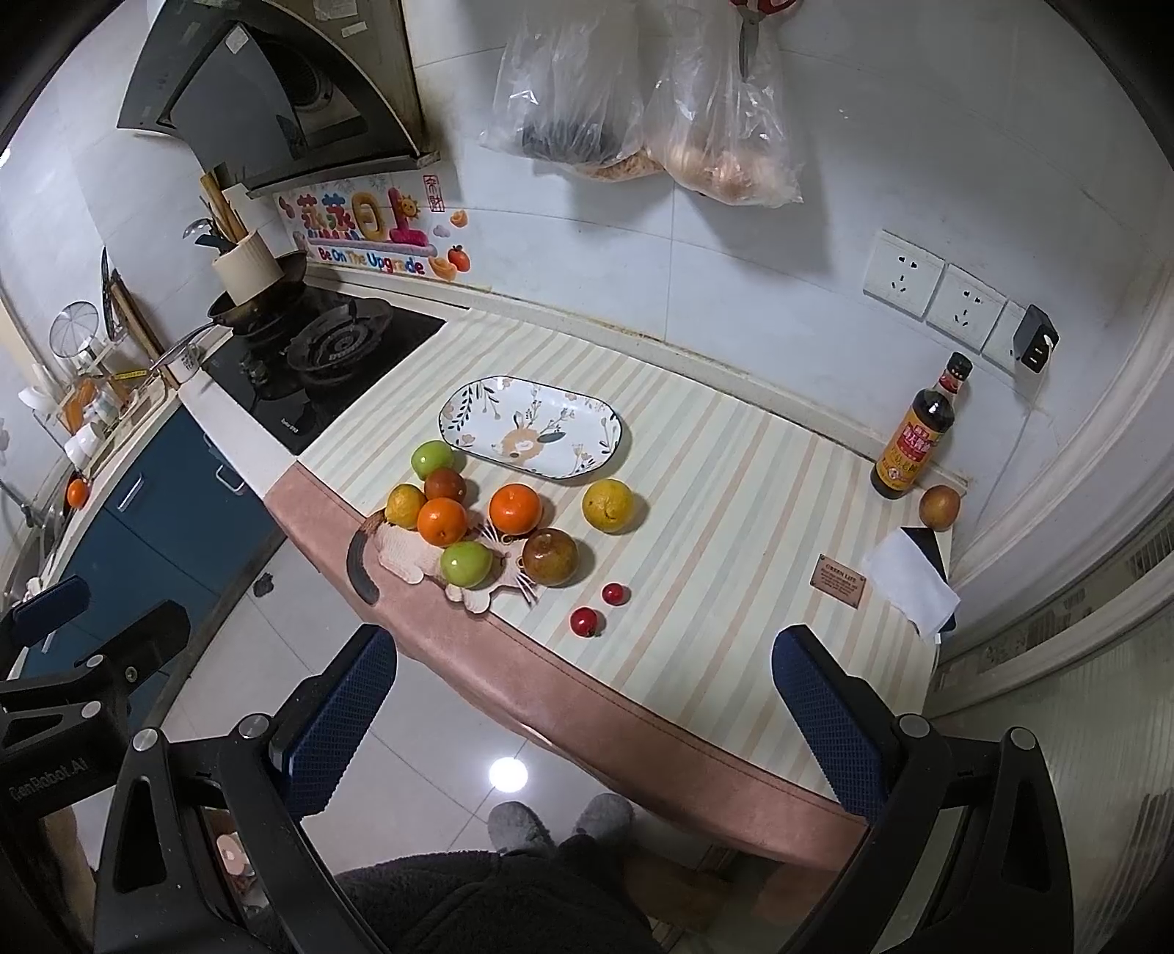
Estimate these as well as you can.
Looking at the brown fruit at (x=548, y=555) and the oval patterned plate at (x=527, y=425), which would measure shorter in length if you took a ruler to it?
=> brown fruit
Measured from the camera's view, what's the offset of the oval patterned plate at (x=527, y=425) from the brown fruit at (x=548, y=555) in left/right, up/down and forward/back? (Unit: inches) Positive means right and down and forward.
=> -1.7, -6.6, 6.6
